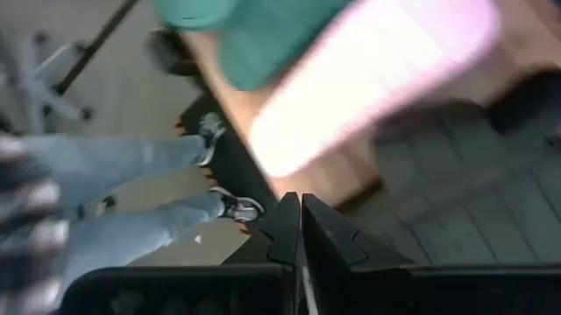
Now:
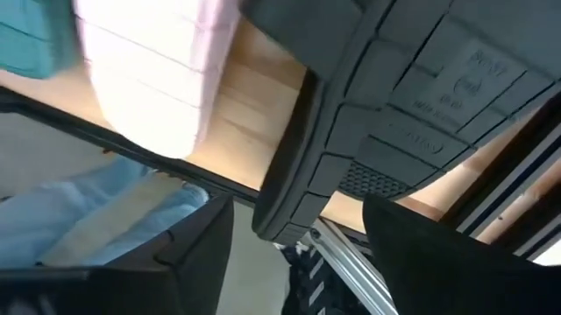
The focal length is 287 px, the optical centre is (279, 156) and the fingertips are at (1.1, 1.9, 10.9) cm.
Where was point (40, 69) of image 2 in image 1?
[244, 86]
